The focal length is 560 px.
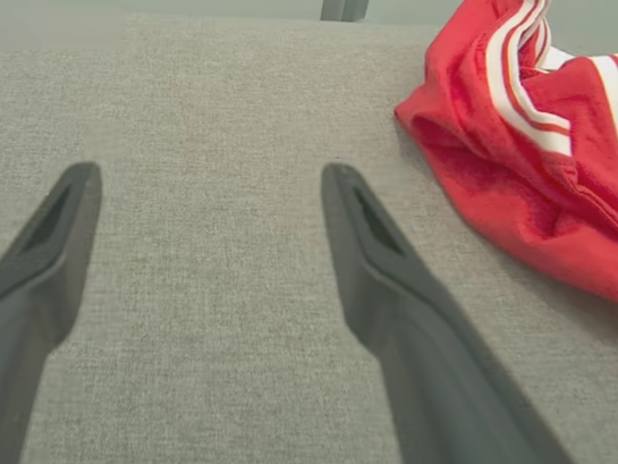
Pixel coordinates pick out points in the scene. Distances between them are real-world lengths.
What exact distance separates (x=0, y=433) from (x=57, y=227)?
0.033m

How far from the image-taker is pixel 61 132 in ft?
0.895

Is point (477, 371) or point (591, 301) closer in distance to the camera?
point (477, 371)

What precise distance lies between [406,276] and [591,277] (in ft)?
0.569

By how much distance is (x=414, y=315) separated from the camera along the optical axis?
84mm

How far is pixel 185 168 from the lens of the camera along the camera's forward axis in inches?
10.65

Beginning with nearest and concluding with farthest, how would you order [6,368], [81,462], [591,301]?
[6,368] < [81,462] < [591,301]

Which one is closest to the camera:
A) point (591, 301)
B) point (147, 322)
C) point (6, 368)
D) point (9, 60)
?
point (6, 368)

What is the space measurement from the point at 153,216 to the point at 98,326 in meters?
0.060

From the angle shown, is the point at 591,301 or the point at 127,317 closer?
the point at 127,317

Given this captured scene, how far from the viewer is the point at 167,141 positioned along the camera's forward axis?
0.927ft

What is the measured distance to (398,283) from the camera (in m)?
0.088

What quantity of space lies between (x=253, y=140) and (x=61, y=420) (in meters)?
0.170

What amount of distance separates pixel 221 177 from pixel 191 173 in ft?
0.050

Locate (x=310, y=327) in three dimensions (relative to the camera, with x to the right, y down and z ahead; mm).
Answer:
(-1, 36, 223)

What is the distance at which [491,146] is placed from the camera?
263mm

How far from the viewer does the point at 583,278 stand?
237 millimetres

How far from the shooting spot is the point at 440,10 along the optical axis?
78.9 cm

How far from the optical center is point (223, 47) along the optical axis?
373 millimetres

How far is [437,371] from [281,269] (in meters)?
0.163

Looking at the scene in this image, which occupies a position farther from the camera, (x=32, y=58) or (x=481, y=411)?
(x=32, y=58)

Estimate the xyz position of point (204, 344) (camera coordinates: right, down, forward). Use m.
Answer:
(-0.039, 0.042, 0.209)

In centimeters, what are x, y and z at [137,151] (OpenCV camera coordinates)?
(-8.7, -4.0, 27.3)
